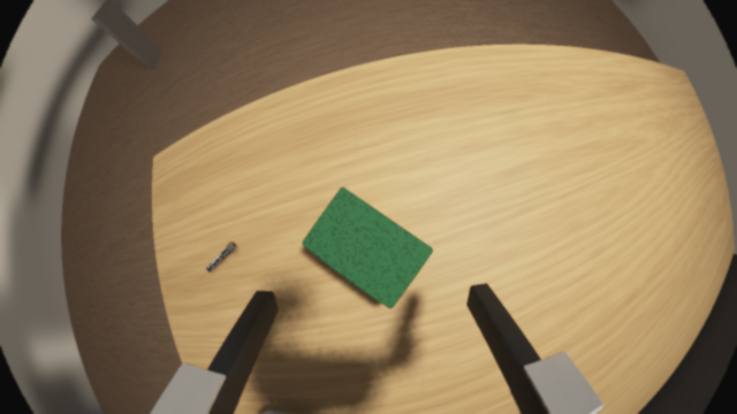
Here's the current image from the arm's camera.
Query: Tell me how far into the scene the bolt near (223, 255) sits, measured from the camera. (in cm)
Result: 22.3 centimeters.
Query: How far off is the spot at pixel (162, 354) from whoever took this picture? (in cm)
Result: 108.6 centimeters.
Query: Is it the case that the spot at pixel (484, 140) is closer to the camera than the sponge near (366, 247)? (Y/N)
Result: N.
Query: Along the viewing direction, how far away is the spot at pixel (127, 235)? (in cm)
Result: 126.5 centimeters.
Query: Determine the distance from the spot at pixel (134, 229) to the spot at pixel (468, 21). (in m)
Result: 2.938 meters.
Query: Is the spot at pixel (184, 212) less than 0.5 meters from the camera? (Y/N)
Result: Y.
